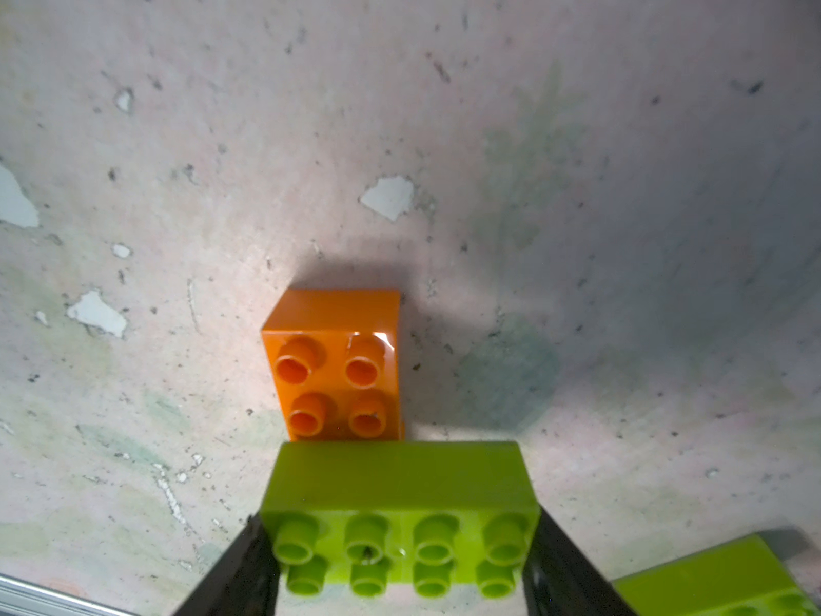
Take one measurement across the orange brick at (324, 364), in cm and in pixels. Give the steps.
Physical size ≈ 2.9 cm
Edges: (269, 366), (397, 362)
Size in the image = √((397 − 269)² + (366 − 362)²) = 128 px
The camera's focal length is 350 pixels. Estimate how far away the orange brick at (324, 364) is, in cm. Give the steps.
Distance from the camera = focal length × physical size ÷ size in the image = 350 × 2.9 ÷ 128 = 7.9 cm
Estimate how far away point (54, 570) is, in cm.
19.9
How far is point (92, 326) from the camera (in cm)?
10.9
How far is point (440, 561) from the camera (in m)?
0.077
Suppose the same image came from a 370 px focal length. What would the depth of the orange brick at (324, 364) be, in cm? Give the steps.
Distance from the camera = focal length × physical size ÷ size in the image = 370 × 2.9 ÷ 128 = 8.4 cm
